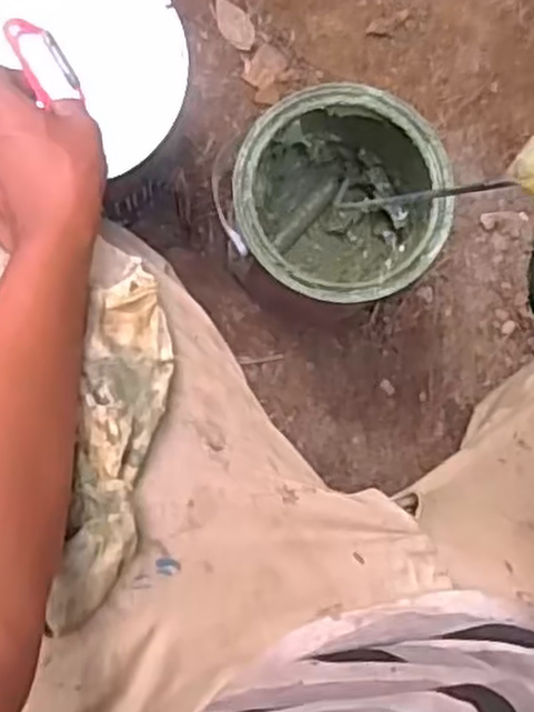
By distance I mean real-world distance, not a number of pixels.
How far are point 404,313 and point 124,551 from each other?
17.70 inches

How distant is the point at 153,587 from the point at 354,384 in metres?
0.389

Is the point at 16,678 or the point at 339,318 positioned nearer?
the point at 16,678

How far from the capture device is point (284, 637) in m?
0.475

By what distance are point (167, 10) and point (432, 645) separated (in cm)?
46.3

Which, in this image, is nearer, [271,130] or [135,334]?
[135,334]

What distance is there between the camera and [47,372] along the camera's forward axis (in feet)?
1.437

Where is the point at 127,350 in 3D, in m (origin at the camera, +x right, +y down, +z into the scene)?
(-0.082, -0.004, 0.502)

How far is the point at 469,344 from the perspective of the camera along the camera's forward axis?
2.712 feet

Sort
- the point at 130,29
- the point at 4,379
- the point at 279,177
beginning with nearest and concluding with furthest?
the point at 4,379
the point at 130,29
the point at 279,177

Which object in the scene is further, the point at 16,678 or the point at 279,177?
the point at 279,177

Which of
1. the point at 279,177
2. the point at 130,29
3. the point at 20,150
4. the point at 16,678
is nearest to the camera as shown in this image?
the point at 16,678

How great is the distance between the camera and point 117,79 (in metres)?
0.613

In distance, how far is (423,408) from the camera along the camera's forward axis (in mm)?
818

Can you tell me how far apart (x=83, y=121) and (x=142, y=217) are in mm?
253

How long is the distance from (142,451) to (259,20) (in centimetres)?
51.3

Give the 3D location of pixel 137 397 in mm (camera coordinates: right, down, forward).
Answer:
(-74, 23, 492)

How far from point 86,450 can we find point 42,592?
0.097 metres

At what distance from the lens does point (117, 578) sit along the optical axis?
450mm

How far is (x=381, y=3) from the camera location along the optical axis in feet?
2.699

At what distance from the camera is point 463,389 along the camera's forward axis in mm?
820

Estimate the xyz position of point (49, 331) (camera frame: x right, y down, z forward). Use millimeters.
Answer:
(-113, -13, 449)

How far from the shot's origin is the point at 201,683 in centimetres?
45.5
